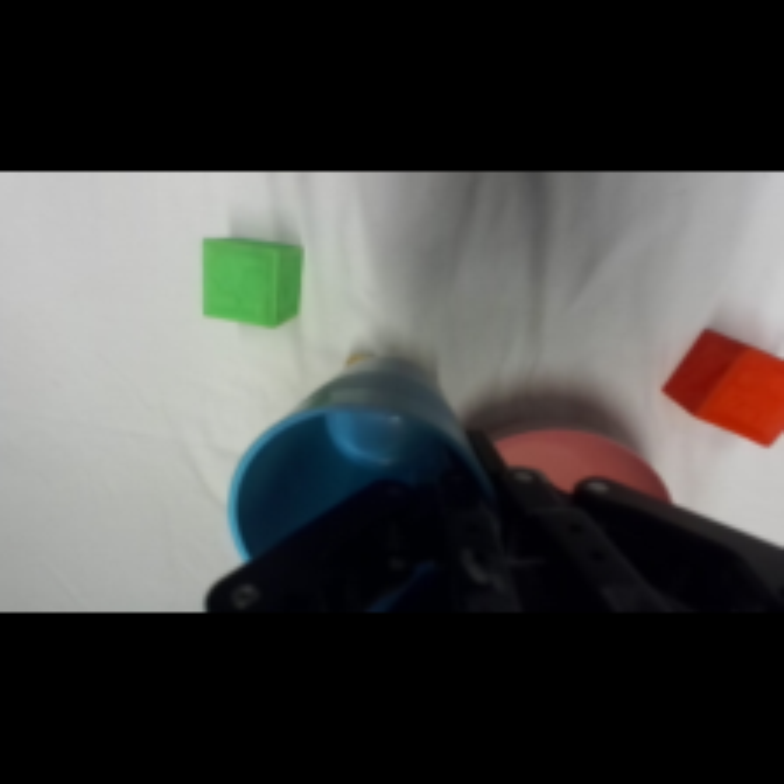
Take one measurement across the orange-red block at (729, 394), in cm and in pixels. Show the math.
Real span ~ 5.5 cm
Edges: (716, 426), (748, 349)
Span in the image = sqrt((748 - 716)**2 + (426 - 349)**2) = 83 px
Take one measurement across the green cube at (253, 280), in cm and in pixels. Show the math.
Real span ~ 5.9 cm
Edges: (253, 239), (253, 323)
Span in the image = 323 - 239 = 84 px
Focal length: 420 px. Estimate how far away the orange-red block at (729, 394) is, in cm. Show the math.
Depth = focal length * real span / span in the image = 420 * 5.5 / 83 = 27.8 cm
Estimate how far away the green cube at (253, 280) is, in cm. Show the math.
Depth = focal length * real span / span in the image = 420 * 5.9 / 84 = 29.5 cm
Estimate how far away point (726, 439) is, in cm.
34.4
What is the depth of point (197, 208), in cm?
34.2
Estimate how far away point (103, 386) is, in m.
0.41
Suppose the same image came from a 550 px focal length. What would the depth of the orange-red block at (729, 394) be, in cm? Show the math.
Depth = focal length * real span / span in the image = 550 * 5.5 / 83 = 36.4 cm
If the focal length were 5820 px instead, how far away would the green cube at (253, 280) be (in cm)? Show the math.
Depth = focal length * real span / span in the image = 5820 * 5.9 / 84 = 408.8 cm
